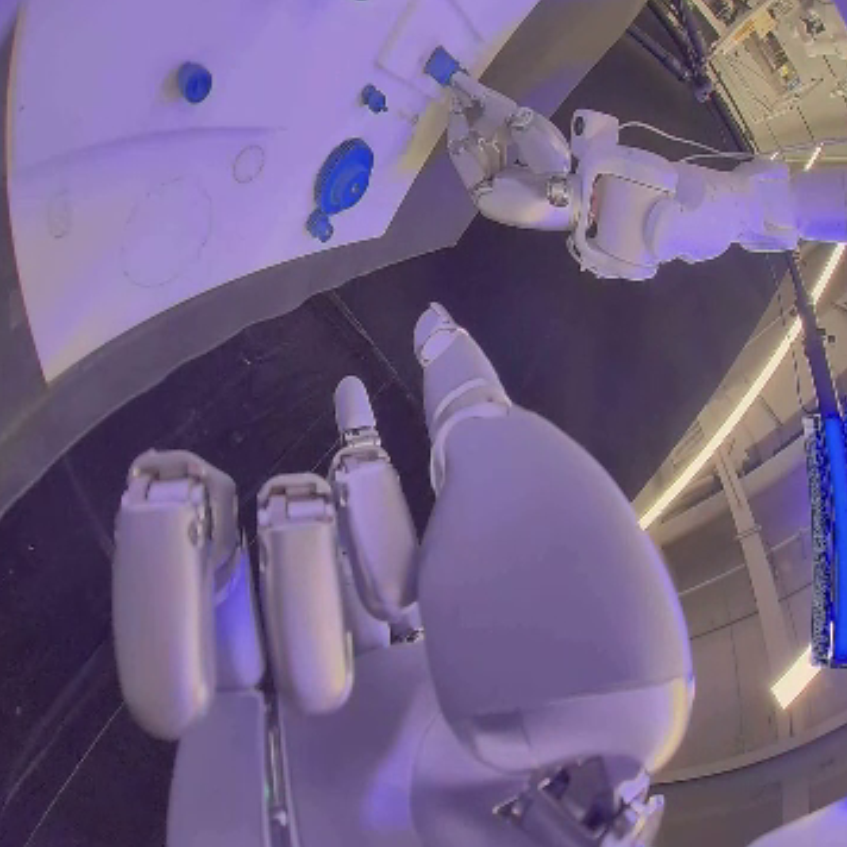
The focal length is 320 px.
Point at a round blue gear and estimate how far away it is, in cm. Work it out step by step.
Location: (341, 182)
Opposite edges: (326, 213), (362, 141)
Apparent size = √((362 - 326)² + (213 - 141)²) = 80 px
True size ≈ 5.9 cm
Distance = focal length · true size / apparent size = 320 · 5.9 / 80 = 23.6 cm
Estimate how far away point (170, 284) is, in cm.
15.8
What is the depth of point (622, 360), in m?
1.040
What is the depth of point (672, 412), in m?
1.079
